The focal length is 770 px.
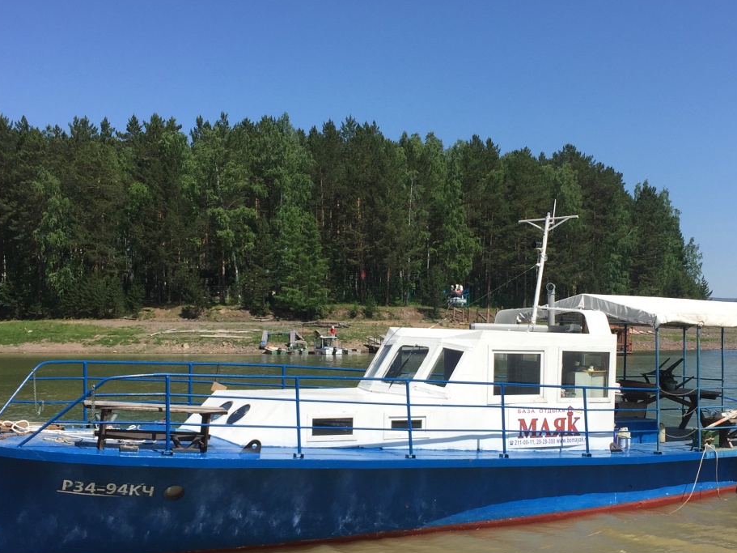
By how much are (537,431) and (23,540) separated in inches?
276

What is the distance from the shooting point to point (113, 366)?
41818 mm

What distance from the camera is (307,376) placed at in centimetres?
1032

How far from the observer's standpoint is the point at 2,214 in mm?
59688

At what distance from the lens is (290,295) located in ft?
197

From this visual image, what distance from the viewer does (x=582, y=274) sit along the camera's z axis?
7183 centimetres

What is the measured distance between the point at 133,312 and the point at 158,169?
40.0 ft

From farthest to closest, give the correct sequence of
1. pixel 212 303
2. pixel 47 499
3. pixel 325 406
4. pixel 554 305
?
pixel 212 303, pixel 554 305, pixel 325 406, pixel 47 499

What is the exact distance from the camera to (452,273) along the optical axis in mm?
67568

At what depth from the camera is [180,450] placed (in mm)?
9369

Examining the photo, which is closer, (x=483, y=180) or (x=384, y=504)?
(x=384, y=504)

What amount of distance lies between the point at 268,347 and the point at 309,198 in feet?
67.8

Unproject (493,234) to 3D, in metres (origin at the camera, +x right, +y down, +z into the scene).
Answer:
(11.44, -3.82, 70.61)

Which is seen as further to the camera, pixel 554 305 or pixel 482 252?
pixel 482 252

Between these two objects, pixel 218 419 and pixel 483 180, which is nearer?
pixel 218 419

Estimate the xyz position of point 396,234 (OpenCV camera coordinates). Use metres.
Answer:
(2.43, -3.48, 65.14)

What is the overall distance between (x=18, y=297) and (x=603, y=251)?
53.2 metres

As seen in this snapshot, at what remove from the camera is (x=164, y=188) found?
205 ft

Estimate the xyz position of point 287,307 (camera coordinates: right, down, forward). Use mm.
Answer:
(-6267, 2451, 61086)

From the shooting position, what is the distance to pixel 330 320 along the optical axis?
61.1m

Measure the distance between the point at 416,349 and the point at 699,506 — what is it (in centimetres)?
552

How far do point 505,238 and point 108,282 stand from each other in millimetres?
33937

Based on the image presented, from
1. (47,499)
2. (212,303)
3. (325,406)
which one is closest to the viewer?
(47,499)
